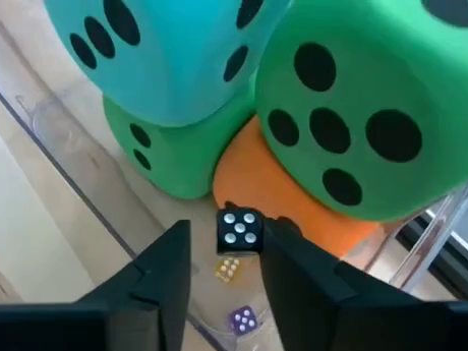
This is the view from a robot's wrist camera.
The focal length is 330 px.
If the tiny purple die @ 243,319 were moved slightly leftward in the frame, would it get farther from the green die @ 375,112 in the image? Yes.
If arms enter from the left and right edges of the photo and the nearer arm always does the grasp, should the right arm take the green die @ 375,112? Yes.
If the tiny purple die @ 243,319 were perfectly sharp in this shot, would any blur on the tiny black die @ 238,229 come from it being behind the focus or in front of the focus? In front of the focus.
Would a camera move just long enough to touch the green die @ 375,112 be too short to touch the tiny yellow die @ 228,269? Yes.
